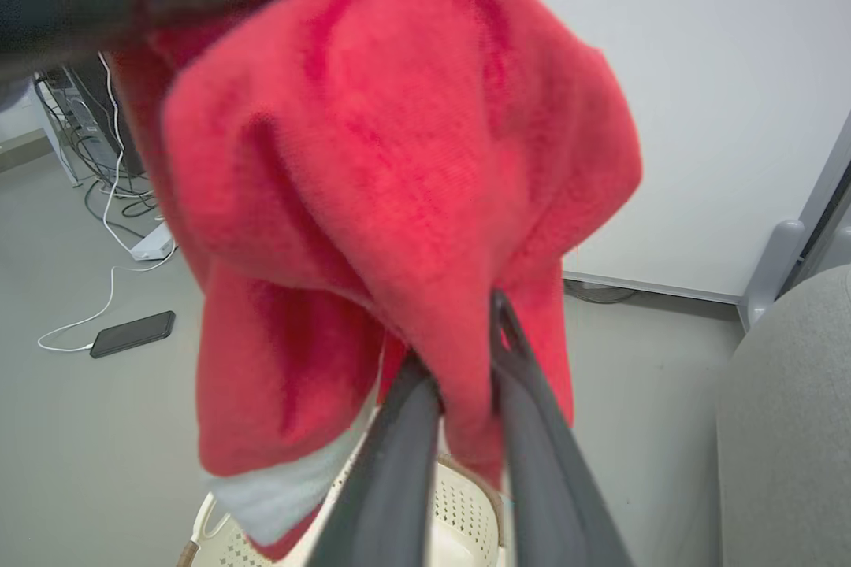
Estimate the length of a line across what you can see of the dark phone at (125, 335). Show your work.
True size: about 17.4 cm
Endpoints: (91, 346), (174, 321)
Apparent size = sqrt((174 - 91)^2 + (346 - 321)^2) = 87 px
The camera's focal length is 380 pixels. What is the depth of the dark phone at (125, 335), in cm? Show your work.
Distance from the camera = focal length * true size / apparent size = 380 * 17.4 / 87 = 76.0 cm
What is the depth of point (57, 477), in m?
0.575
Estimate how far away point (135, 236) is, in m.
1.134
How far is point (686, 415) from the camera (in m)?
0.590
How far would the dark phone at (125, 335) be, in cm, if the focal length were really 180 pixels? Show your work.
Distance from the camera = focal length * true size / apparent size = 180 * 17.4 / 87 = 36.0 cm
